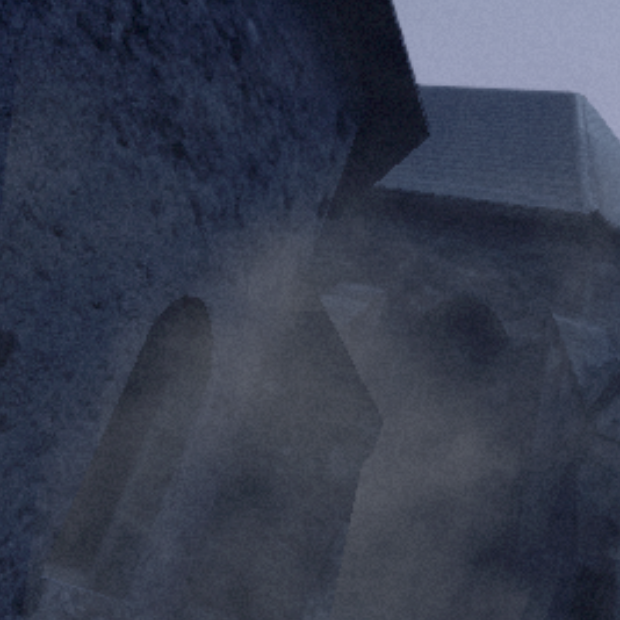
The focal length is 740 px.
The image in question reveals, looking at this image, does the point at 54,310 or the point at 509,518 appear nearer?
the point at 54,310

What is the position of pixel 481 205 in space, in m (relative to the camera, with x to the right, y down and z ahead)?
(2.14, -1.36, 9.27)

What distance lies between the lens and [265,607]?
5966 mm

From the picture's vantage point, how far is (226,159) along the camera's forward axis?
214 inches

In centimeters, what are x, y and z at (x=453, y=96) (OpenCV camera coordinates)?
(276, -416, 1391)

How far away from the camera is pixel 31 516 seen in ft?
14.0

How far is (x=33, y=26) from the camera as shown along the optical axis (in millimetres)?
3527

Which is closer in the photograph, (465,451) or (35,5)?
(35,5)

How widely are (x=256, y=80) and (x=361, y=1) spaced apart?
1.54 meters

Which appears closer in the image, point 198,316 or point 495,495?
point 198,316

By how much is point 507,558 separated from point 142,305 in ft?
16.1

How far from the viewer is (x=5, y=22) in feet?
11.1

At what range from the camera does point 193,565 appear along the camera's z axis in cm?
606

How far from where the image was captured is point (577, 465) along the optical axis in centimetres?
685

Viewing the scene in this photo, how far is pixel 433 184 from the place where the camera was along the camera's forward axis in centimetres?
998

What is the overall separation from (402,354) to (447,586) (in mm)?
2527

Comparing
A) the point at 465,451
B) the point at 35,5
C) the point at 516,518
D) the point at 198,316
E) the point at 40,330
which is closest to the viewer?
the point at 35,5

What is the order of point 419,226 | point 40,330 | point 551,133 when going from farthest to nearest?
point 551,133 → point 419,226 → point 40,330

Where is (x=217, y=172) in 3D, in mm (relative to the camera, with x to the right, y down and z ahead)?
(-685, -1029, 5350)

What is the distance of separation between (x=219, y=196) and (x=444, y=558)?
4.92 metres

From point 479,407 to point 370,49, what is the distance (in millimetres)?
4305

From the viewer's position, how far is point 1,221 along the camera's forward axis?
11.9 ft

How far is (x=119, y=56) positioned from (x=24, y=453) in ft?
7.47
